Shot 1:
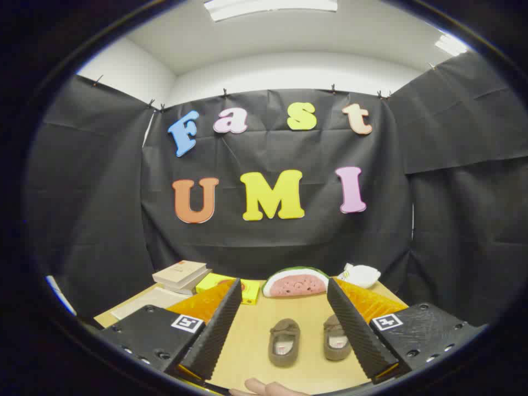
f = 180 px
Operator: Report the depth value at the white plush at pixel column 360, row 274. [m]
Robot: 0.591
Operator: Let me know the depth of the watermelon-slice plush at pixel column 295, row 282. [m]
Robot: 0.630
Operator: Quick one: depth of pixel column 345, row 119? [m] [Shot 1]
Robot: 1.005
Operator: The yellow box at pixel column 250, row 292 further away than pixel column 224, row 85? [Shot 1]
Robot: No.
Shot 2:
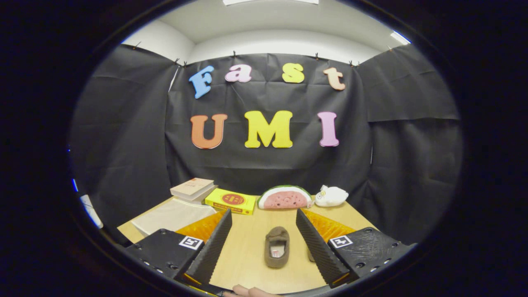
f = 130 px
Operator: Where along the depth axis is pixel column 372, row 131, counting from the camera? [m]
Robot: 0.883
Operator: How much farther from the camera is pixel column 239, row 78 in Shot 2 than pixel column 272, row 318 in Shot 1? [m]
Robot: 0.490
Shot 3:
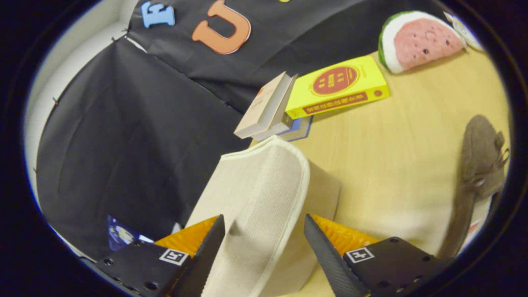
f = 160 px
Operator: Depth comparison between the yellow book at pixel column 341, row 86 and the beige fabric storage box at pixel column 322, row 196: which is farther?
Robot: yellow book
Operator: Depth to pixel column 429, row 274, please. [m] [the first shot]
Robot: 0.568
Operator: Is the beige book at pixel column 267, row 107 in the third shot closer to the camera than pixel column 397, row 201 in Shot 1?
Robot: Yes.
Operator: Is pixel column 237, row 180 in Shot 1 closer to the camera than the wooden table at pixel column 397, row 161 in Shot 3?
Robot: No.
